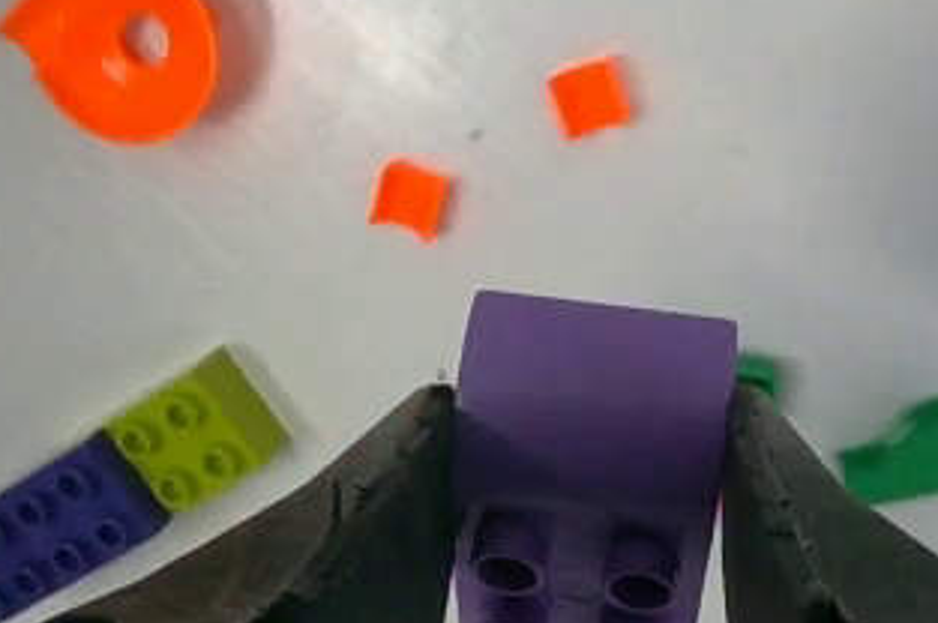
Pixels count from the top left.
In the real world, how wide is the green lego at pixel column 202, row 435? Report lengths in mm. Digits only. 36
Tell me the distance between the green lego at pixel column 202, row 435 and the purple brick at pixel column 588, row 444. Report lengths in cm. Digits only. 20.3
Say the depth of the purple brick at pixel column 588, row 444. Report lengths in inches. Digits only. 5.4
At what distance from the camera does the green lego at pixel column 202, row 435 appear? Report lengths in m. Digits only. 0.307
